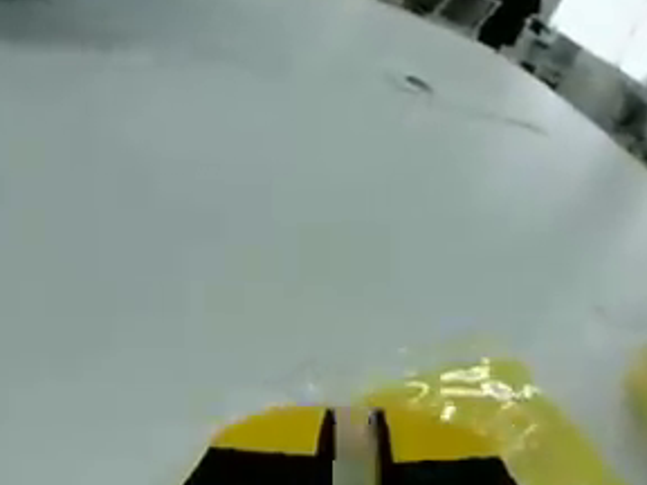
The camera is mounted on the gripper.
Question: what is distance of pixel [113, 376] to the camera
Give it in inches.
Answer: roughly 5.7 inches

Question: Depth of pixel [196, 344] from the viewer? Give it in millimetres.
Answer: roughly 169 millimetres

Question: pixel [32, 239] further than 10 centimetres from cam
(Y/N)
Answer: Y

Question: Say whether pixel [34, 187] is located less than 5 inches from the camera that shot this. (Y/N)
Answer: N

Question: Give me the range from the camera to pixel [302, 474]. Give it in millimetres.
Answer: roughly 78 millimetres

